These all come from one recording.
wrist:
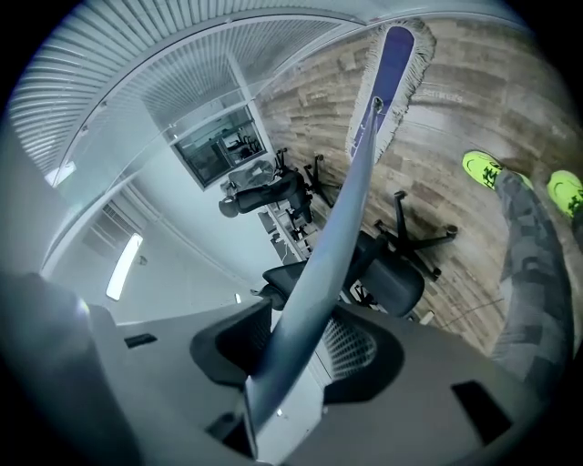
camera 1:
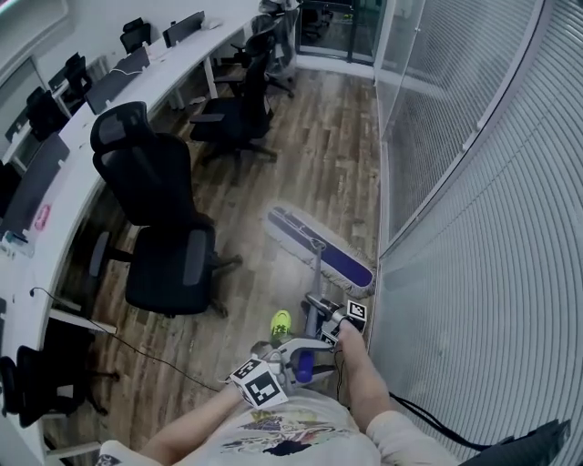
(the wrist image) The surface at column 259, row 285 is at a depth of 5.5 meters.
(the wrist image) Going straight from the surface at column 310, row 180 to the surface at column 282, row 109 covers 1.1 meters.
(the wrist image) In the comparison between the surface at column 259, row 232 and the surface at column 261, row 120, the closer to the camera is the surface at column 261, row 120.
